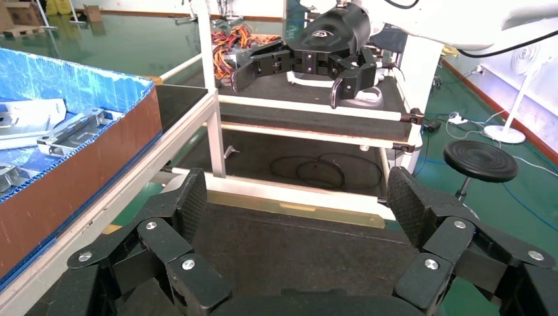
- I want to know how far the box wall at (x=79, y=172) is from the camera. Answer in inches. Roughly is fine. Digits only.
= 12
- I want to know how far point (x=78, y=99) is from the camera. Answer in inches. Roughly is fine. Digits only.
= 19
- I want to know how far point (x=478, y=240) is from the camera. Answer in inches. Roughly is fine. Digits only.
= 4
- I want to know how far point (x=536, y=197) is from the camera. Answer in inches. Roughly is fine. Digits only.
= 76
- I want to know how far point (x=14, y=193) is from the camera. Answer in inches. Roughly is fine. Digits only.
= 9
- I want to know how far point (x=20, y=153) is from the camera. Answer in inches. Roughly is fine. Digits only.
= 16
